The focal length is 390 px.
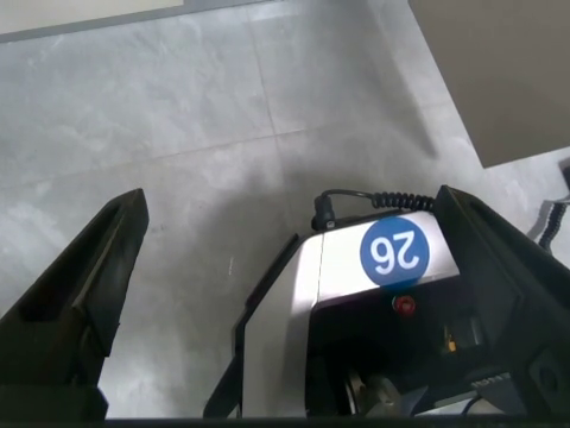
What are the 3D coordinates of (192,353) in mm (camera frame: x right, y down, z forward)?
(-177, 269, 734)

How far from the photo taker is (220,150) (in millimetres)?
752

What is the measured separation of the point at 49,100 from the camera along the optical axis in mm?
702

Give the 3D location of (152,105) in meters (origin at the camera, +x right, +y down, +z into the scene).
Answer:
(-0.256, -0.210, 0.738)

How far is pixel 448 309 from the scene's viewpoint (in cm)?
52.6

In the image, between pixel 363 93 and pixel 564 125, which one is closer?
pixel 564 125

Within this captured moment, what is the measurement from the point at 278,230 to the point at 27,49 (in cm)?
57.3

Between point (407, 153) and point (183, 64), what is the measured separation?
487 mm

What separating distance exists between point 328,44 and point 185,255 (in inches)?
20.39

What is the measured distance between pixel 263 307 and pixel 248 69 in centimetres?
48.9

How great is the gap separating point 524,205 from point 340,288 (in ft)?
1.863

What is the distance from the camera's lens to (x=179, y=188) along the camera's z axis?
736 millimetres

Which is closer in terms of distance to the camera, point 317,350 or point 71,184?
point 317,350

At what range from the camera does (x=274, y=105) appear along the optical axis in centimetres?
77.5

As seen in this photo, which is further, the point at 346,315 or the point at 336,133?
the point at 336,133

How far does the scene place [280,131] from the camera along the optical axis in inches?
30.49

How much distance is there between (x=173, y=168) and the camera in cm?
73.6

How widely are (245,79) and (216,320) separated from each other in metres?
0.476

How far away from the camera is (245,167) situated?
2.487ft

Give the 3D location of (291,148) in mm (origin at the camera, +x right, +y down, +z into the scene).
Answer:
(12, -131, 776)

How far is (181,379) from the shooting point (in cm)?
73.0
